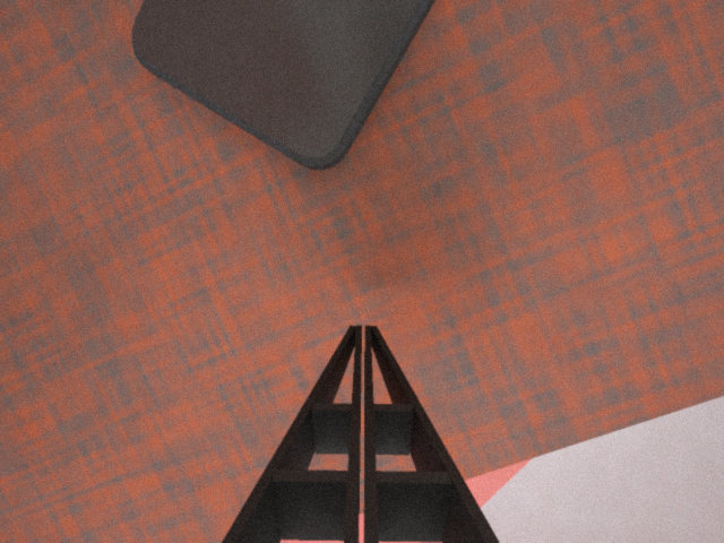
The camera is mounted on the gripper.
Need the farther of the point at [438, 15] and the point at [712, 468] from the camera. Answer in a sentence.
That's the point at [712, 468].
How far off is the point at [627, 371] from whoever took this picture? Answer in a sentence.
The depth is 98 mm.
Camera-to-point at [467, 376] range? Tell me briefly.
Close to 103 mm.
